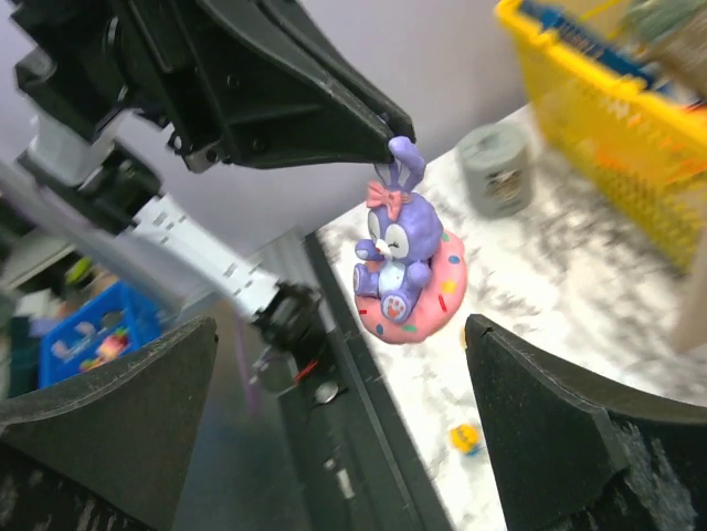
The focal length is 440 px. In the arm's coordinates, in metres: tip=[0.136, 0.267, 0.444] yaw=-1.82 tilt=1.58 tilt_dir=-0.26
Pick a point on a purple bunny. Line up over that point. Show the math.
Purple bunny: pixel (405, 229)
Where the gripper would land: below the picture
Offset right in the picture ≈ 0.025 m
Offset up in the picture ≈ 0.048 m
Picture right, in the arm's axes = (cos(yaw), sin(yaw)) = (cos(-1.82), sin(-1.82)) = (-0.247, -0.969)
Picture up, in the arm's axes = (-sin(yaw), cos(yaw)) = (0.969, -0.247)
Move = offset right × picture right + offset up × picture up = 0.025 × (-0.247, -0.969) + 0.048 × (0.969, -0.247) = (0.040, -0.036) m
Goal = tip + move = (0.136, 0.267) + (0.040, -0.036) = (0.176, 0.231) m
Distance to move = √(0.040² + (-0.036)²) = 0.054 m
Lined up before moving (within 0.02 m)? 0.054 ≥ 0.02, so no
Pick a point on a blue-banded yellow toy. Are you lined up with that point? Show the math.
Blue-banded yellow toy: pixel (465, 436)
Where the gripper would land: below the picture
Offset right in the picture ≈ -0.013 m
Offset up in the picture ≈ 0.088 m
Picture right, in the arm's axes = (cos(yaw), sin(yaw)) = (cos(-1.82), sin(-1.82)) = (-0.247, -0.969)
Picture up, in the arm's axes = (-sin(yaw), cos(yaw)) = (0.969, -0.247)
Move = offset right × picture right + offset up × picture up = -0.013 × (-0.247, -0.969) + 0.088 × (0.969, -0.247) = (0.088, -0.009) m
Goal = tip + move = (0.136, 0.267) + (0.088, -0.009) = (0.224, 0.258) m
Distance to move = √(0.088² + (-0.009)²) = 0.088 m
Lined up (within 0.02 m)? 0.088 ≥ 0.02, so no
